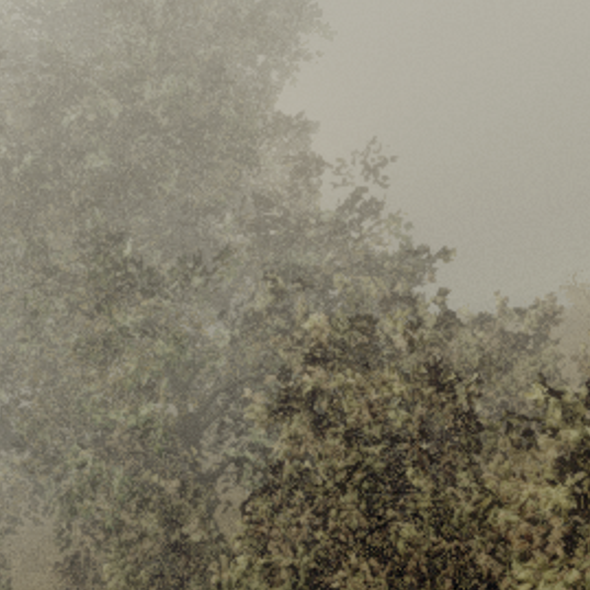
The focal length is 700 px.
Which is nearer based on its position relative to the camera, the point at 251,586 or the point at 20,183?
the point at 251,586

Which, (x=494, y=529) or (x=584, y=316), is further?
(x=584, y=316)

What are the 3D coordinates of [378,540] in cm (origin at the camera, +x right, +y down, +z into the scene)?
(81, 265, 856)

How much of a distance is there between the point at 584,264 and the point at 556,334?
18.6m

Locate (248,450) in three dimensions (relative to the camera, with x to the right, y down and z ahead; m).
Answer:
(-1.09, 3.08, 15.01)

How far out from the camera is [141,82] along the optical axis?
40.7ft

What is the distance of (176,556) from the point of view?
12.6 m

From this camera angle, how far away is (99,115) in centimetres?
1317

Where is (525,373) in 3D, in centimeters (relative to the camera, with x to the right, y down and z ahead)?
(409, 131, 1434)

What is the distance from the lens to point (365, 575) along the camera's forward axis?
29.6ft

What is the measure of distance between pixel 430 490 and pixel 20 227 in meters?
8.38

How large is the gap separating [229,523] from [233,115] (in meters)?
9.04

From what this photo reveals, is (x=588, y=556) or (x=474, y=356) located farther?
(x=474, y=356)

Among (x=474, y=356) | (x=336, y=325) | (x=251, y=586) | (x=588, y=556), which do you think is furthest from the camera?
(x=474, y=356)

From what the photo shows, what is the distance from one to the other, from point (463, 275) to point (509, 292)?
16337 mm

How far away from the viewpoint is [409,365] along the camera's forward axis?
11665mm

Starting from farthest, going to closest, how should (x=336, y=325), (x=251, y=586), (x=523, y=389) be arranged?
(x=523, y=389)
(x=251, y=586)
(x=336, y=325)

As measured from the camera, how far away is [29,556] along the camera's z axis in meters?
18.7

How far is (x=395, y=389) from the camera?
8.24 metres

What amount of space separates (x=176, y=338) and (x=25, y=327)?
4.17 meters

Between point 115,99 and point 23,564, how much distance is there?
43.0 feet

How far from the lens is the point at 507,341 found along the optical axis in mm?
15112
